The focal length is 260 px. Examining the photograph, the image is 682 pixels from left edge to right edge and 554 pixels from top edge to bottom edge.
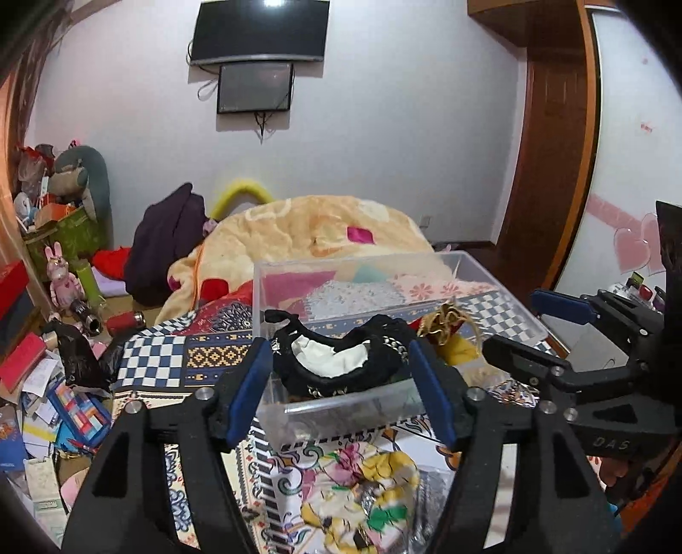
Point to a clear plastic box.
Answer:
(503, 298)

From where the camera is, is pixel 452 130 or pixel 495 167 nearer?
pixel 452 130

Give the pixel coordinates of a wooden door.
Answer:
[550,128]

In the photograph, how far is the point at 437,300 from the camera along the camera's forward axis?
34.4 cm

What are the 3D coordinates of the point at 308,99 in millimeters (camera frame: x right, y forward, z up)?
(-188, 1234, 988)

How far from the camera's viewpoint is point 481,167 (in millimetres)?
1796

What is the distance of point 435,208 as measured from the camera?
6.163 feet

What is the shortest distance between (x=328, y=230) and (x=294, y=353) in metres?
0.611

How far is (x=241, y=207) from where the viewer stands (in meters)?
1.434

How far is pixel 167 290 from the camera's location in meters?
0.632

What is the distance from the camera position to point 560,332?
3.463ft

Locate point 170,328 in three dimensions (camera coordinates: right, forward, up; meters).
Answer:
(-0.255, 0.324, -0.079)

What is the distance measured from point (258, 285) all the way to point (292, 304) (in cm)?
6.9

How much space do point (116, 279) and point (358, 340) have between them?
1.006 metres

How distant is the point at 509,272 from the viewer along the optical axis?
201.0 centimetres

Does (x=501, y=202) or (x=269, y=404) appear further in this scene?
(x=501, y=202)

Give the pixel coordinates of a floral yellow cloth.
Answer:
(362,499)

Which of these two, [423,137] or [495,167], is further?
[495,167]

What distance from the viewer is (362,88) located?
1.271m

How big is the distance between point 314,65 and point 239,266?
126.8cm

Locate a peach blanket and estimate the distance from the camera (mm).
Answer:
(307, 230), 762 mm
